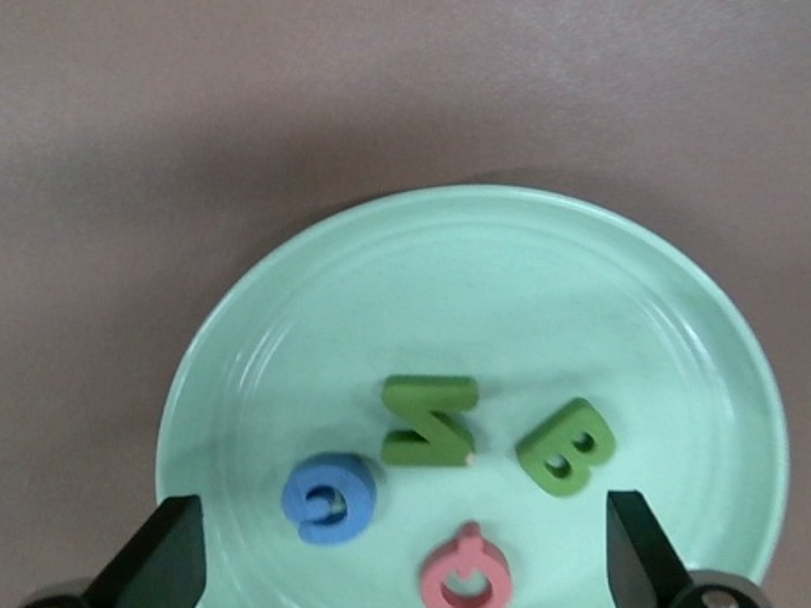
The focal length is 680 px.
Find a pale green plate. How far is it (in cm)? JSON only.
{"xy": [535, 293], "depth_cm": 22.1}
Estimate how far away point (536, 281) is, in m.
0.219
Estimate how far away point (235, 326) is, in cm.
20.8
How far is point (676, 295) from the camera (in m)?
0.212
